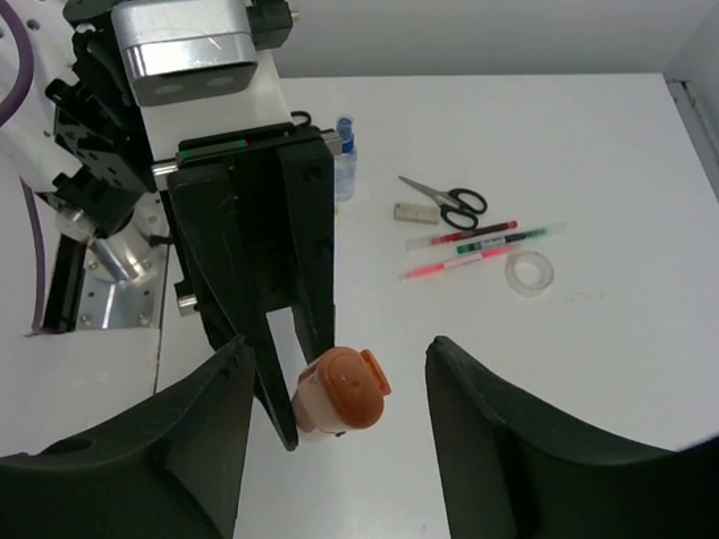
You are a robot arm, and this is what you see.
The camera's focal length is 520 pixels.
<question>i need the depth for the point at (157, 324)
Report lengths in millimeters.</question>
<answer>552 millimeters.</answer>
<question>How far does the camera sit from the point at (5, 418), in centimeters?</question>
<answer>49.9 centimeters.</answer>
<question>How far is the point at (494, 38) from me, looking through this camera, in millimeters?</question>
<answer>800 millimeters.</answer>
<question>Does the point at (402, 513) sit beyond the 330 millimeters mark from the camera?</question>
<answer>Yes.</answer>
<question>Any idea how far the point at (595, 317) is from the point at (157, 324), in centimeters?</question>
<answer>48.5 centimeters.</answer>
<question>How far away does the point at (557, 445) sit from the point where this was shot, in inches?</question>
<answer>2.9 inches.</answer>
